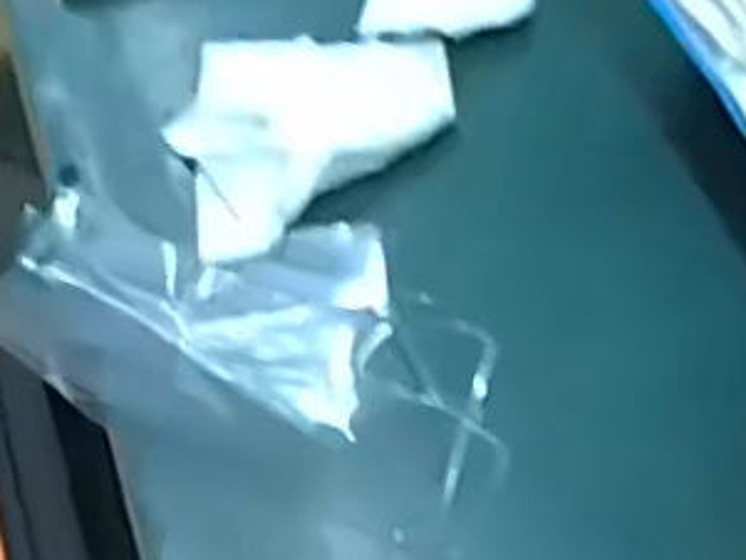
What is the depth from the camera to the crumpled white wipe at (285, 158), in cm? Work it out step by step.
Edge pixels: (167, 125), (452, 125)
True span across the view ≈ 10.2 cm
Apparent span = 452 - 167 = 285 px
Focal length ≈ 1380 px
Distance from the camera = focal length · true span / apparent span = 1380 · 10.2 / 285 = 49.4 cm
